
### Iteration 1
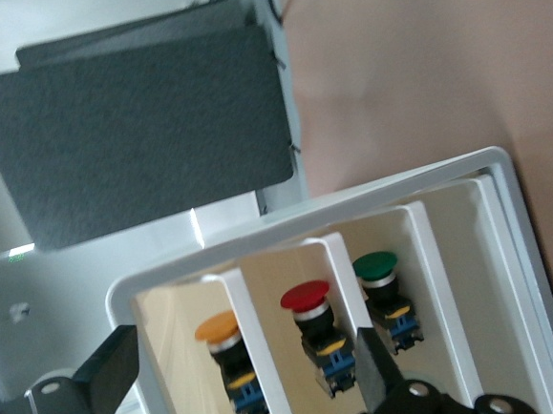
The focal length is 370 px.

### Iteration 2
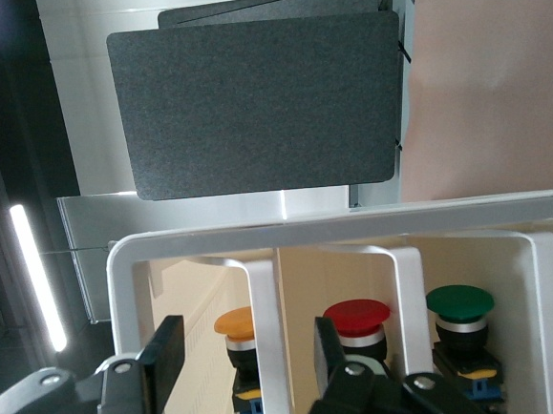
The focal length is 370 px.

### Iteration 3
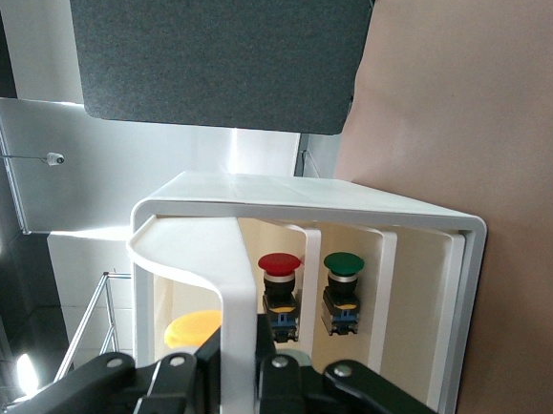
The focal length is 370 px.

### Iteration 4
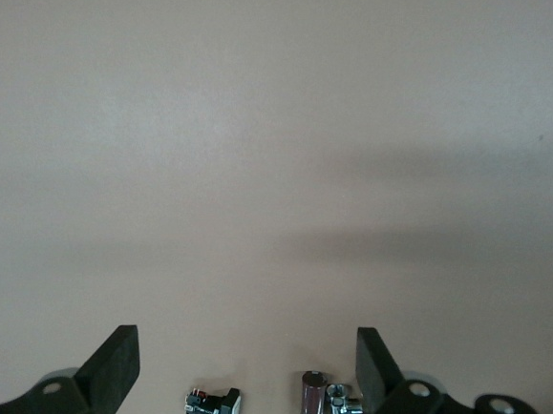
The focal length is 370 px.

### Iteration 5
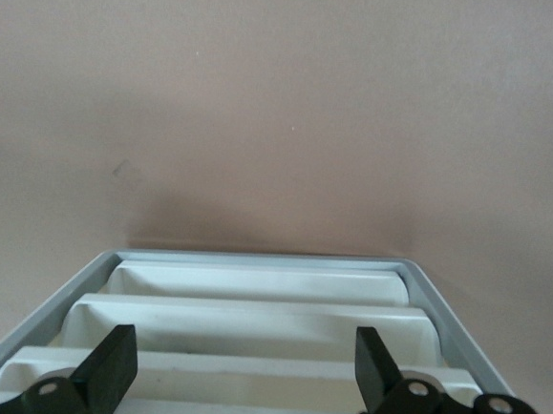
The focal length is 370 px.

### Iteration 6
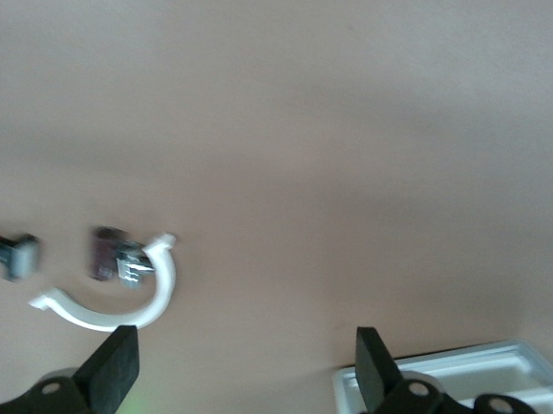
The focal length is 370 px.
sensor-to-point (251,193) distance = 434 mm
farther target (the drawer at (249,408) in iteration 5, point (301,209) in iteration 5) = point (301,209) in iteration 5
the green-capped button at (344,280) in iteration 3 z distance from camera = 357 mm
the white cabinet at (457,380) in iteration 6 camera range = 544 mm
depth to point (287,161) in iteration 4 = 393 mm
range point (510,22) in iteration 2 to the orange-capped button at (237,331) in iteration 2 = 342 mm
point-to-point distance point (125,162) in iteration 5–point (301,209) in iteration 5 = 160 mm
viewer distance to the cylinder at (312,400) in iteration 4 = 412 mm
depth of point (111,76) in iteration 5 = 301 mm
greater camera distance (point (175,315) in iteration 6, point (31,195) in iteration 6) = point (175,315) in iteration 6
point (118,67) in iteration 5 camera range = 298 mm
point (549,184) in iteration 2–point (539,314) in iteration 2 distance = 156 mm
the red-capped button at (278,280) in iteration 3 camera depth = 334 mm
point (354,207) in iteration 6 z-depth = 449 mm
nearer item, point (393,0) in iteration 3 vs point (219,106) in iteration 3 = point (393,0) in iteration 3
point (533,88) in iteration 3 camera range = 281 mm
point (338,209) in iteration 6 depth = 449 mm
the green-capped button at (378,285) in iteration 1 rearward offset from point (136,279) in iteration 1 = 90 mm
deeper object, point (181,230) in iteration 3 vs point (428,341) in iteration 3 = point (428,341) in iteration 3
